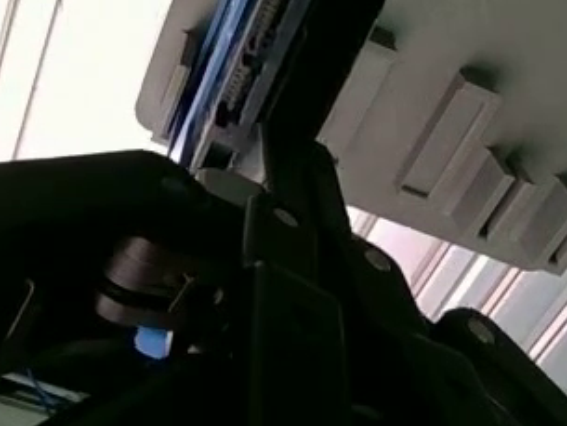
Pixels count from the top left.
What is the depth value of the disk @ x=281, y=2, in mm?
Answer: 143mm
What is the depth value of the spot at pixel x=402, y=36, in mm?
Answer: 296mm
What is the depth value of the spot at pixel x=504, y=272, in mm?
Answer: 364mm
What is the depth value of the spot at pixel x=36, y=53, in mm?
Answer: 302mm
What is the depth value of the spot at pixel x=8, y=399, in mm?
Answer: 1228mm
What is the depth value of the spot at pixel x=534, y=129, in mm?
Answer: 319mm
